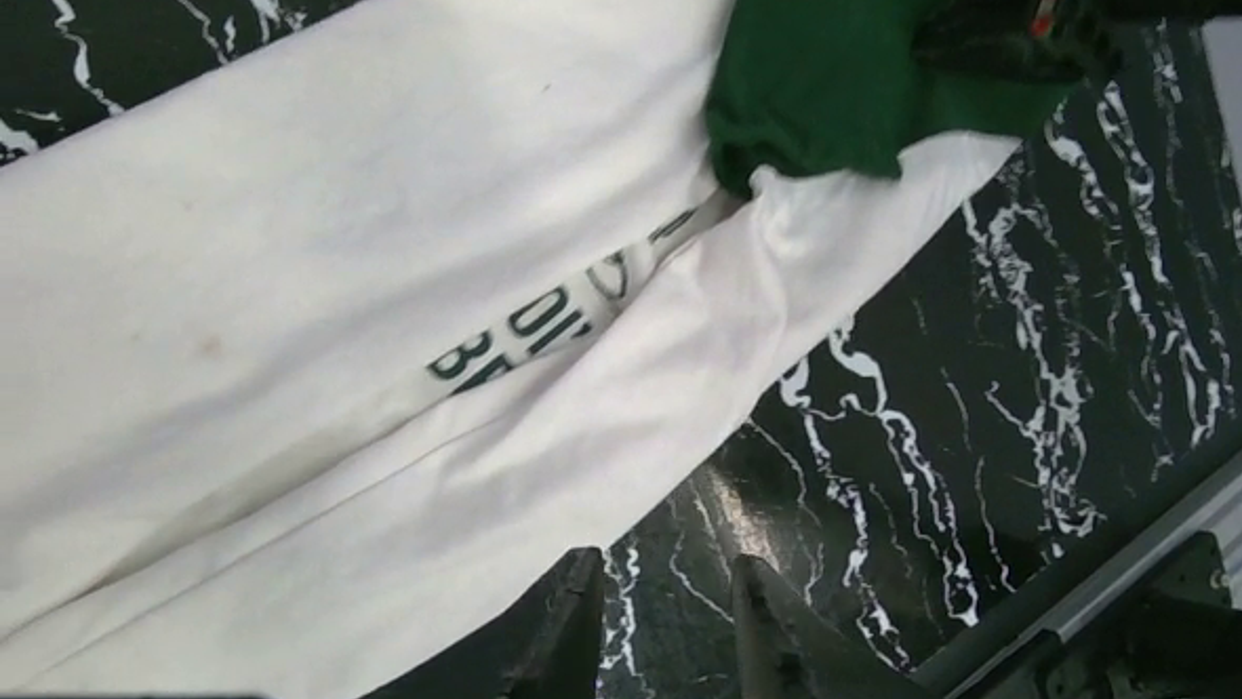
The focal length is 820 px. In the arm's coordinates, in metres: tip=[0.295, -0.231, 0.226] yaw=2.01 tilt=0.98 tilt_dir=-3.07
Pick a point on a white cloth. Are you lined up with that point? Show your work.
White cloth: pixel (241, 262)
Where the gripper would land if lowered straight down: (427, 518)
Offset right in the image: about -0.069 m
Offset up in the image: about 0.095 m
Image right, in the arm's axes = (cos(yaw), sin(yaw)) = (cos(2.01), sin(2.01)) = (-0.425, 0.905)
Image up, in the arm's axes = (-sin(yaw), cos(yaw)) = (-0.905, -0.425)
Move = offset right * image right + offset up * image up = -0.069 * (-0.425, 0.905) + 0.095 * (-0.905, -0.425) = (-0.057, -0.103) m
Target = tip + move = (0.295, -0.231) + (-0.057, -0.103) = (0.238, -0.334) m
Distance to move = sqrt((-0.057)^2 + (-0.103)^2) = 0.118 m
Lined up (within 0.02 m)? 0.118 >= 0.02, so no
